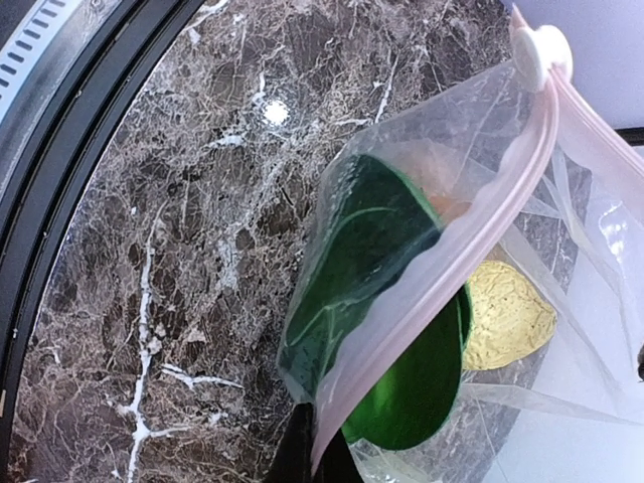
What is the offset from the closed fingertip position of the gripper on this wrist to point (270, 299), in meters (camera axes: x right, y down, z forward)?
(-0.035, -0.005, 0.184)

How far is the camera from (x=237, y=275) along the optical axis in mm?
264

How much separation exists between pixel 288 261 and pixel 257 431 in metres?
0.161

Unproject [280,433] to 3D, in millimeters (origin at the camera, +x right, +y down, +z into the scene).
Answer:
(-31, 181, 293)

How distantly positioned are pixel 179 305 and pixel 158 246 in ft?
0.157

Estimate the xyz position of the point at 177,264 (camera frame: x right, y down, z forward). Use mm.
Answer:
(-101, 16, 243)

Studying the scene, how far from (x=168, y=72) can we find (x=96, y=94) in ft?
0.190

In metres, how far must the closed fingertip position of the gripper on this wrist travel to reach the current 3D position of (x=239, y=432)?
0.227

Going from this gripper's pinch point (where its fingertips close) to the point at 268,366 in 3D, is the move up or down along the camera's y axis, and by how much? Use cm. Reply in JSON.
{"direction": "down", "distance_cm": 5.5}

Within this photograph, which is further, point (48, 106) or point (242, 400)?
point (242, 400)

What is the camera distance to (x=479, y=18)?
367 mm

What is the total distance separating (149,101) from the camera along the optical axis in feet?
0.728

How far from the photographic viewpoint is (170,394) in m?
0.247

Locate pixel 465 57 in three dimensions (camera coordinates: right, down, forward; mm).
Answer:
(188, -227, 355)

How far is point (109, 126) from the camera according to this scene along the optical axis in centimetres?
21.1

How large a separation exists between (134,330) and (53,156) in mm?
144

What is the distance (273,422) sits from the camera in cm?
28.8

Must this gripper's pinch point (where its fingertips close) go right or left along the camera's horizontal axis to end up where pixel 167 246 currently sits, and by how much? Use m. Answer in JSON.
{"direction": "left", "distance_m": 0.107}

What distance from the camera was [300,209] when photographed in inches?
11.08

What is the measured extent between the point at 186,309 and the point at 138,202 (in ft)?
0.289

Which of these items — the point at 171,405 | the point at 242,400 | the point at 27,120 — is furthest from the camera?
the point at 242,400

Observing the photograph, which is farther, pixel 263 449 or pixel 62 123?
pixel 263 449

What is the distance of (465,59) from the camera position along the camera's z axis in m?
0.355

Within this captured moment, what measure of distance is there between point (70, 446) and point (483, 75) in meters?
0.597

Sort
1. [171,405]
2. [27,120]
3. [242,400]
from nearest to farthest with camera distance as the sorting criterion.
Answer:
[27,120] → [171,405] → [242,400]

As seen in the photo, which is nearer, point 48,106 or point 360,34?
point 48,106

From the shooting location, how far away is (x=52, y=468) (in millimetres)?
200
